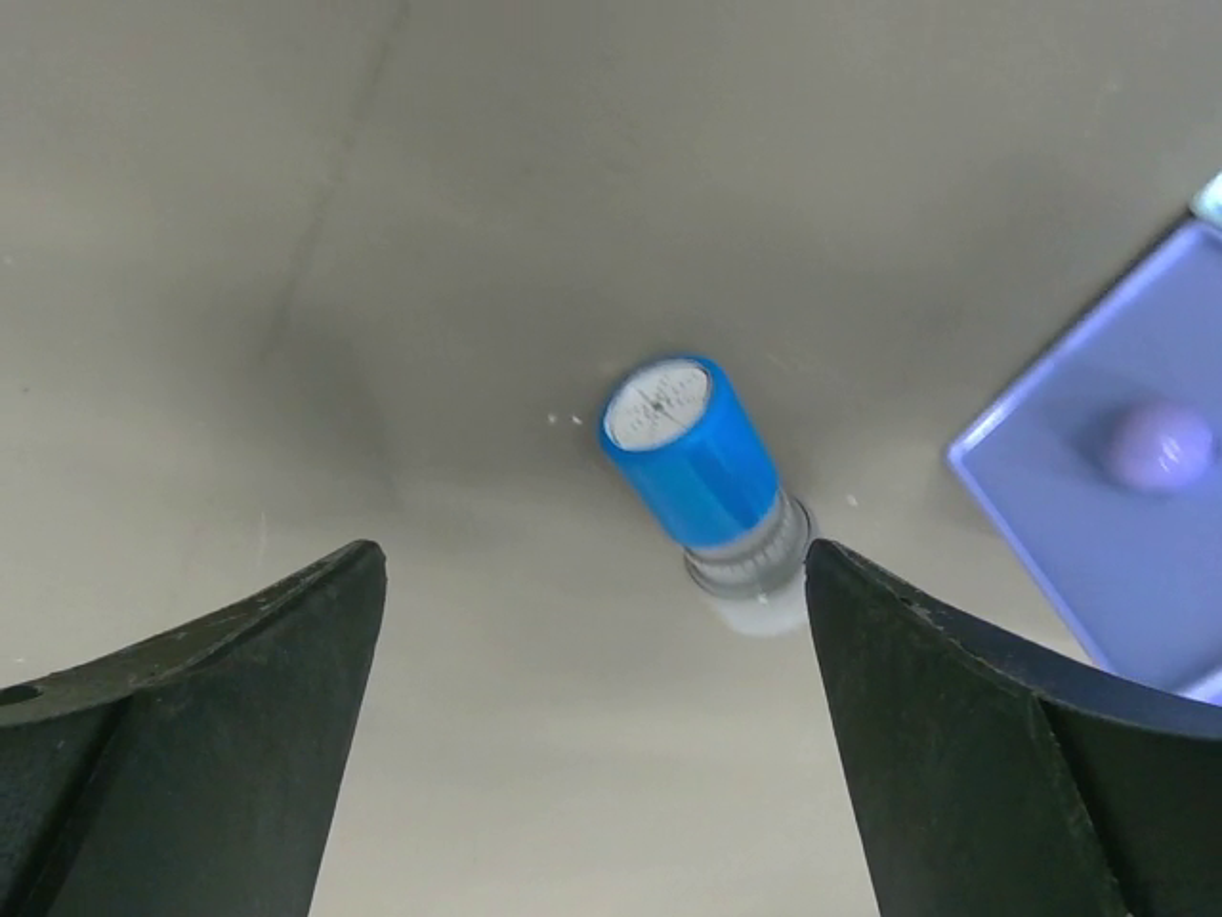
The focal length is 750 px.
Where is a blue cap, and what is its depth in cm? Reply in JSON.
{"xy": [707, 482], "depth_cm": 14.1}
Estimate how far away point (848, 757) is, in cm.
12.3
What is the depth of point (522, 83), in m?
0.11
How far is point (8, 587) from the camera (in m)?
0.15
